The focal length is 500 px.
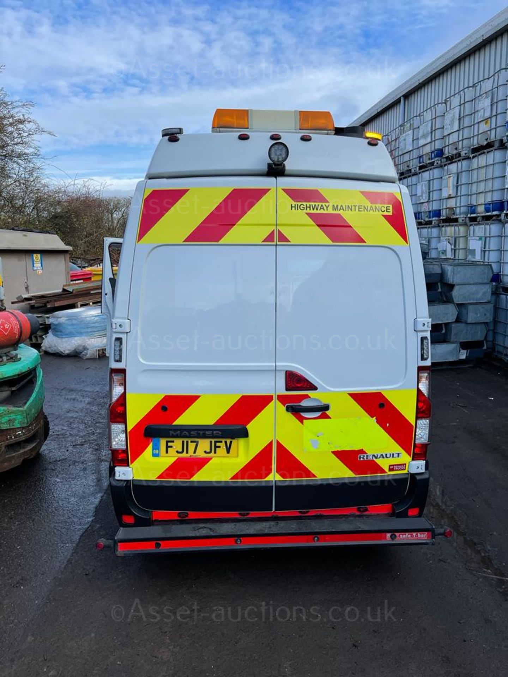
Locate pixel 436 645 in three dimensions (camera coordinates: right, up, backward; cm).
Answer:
(94, -159, -258)

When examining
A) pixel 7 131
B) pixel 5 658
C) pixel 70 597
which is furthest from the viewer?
pixel 7 131

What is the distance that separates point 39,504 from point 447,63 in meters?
10.0

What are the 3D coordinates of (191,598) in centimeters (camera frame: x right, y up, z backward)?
(-37, -153, -293)

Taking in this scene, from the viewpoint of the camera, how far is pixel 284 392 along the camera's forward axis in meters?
2.74

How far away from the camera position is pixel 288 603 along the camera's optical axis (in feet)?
9.47

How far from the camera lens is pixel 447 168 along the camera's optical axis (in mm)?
9672

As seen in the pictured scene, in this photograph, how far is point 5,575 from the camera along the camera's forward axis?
3195mm

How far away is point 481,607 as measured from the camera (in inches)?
113

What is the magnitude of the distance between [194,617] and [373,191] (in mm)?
2574

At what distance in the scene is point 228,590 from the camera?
3.01 metres

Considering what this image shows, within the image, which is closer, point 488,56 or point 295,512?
point 295,512

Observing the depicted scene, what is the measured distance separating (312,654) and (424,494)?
1050 mm

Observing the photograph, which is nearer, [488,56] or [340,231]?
[340,231]

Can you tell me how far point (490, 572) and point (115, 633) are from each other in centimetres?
231

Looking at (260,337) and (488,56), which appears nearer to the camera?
(260,337)

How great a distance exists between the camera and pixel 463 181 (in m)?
9.19

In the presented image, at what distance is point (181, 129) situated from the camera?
9.64ft

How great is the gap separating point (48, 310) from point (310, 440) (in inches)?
385

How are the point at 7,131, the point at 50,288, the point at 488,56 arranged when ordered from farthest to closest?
1. the point at 7,131
2. the point at 50,288
3. the point at 488,56

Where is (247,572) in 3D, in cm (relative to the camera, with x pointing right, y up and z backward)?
(-4, -149, -318)

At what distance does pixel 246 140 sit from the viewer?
2.81 m

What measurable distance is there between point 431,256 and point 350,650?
9.37m
